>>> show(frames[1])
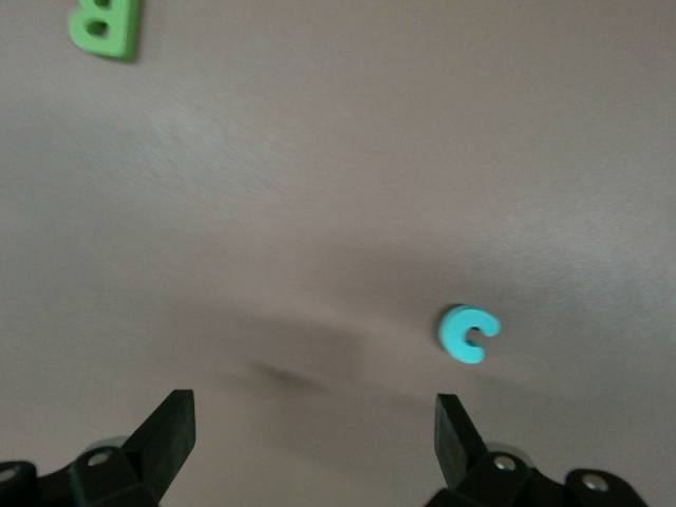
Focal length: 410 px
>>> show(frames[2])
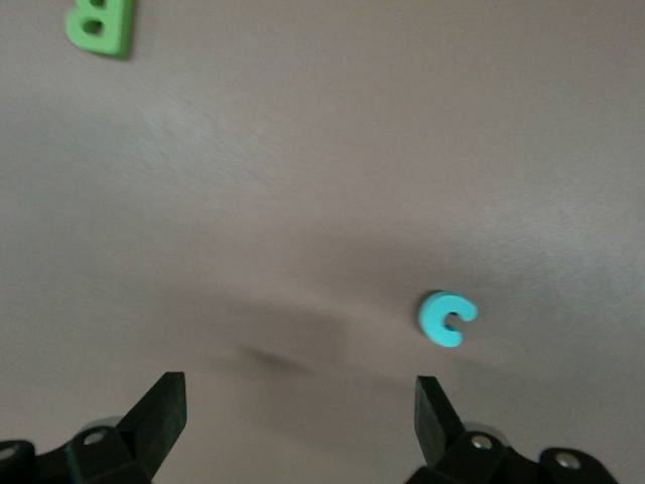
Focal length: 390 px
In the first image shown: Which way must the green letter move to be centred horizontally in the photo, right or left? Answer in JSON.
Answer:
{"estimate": "right"}
